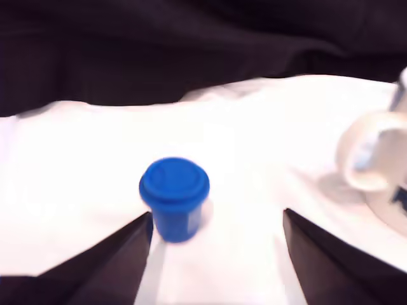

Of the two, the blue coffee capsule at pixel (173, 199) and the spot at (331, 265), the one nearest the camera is the spot at (331, 265).
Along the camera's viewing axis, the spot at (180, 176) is 142mm out.
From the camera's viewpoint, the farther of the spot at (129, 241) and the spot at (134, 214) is the spot at (134, 214).
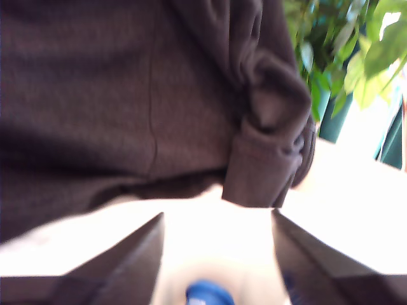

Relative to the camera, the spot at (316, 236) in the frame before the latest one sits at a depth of 101mm.
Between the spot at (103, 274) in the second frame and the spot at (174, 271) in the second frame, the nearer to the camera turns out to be the spot at (103, 274) in the second frame.
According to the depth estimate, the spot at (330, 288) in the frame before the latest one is 90mm from the camera.
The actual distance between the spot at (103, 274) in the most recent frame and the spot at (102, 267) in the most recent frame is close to 5mm.
